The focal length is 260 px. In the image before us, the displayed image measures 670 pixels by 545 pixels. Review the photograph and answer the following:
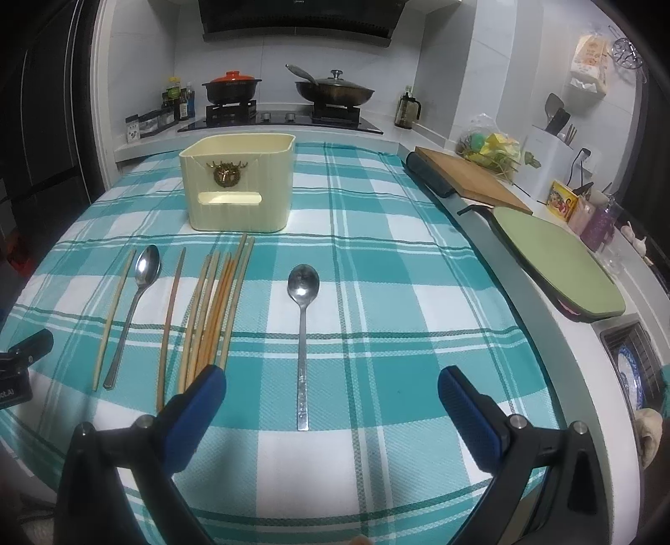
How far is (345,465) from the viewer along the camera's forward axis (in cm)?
16.6

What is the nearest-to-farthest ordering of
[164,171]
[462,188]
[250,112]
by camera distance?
[462,188]
[164,171]
[250,112]

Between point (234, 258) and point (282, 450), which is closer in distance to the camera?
point (282, 450)

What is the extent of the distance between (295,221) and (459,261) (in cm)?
26.9

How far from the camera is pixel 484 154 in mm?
646

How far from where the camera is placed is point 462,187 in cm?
41.5

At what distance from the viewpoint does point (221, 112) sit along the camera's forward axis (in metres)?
0.765

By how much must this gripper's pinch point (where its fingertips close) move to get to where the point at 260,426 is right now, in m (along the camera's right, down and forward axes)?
(-0.058, 0.073, 0.052)

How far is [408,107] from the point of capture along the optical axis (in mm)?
953

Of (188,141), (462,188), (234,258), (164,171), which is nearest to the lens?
(234,258)

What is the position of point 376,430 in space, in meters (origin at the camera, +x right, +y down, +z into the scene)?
(0.038, 0.116, 0.189)

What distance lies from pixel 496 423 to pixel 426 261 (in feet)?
1.049

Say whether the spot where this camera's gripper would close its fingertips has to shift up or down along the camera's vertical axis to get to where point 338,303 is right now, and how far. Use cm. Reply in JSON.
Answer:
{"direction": "up", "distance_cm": 2.2}

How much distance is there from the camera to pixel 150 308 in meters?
0.243

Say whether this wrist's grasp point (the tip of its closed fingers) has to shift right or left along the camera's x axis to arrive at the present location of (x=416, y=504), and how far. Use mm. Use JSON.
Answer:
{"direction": "right", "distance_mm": 67}

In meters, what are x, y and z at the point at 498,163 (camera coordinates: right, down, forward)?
(0.564, -0.425, 0.653)

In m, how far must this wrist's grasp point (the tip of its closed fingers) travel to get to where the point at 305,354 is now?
0.110

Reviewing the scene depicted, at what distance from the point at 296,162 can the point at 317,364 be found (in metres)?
0.539

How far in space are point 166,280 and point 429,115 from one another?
116.1 centimetres

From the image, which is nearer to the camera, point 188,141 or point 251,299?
point 251,299

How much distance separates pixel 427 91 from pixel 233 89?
2.728 feet

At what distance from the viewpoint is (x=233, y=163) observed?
282 millimetres

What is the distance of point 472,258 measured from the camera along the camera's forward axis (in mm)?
384

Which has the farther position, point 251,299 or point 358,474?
point 251,299

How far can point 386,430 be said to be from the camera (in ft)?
0.622

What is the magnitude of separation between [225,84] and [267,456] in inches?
42.73

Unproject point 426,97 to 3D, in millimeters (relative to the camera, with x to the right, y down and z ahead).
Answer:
(438, -878, 868)
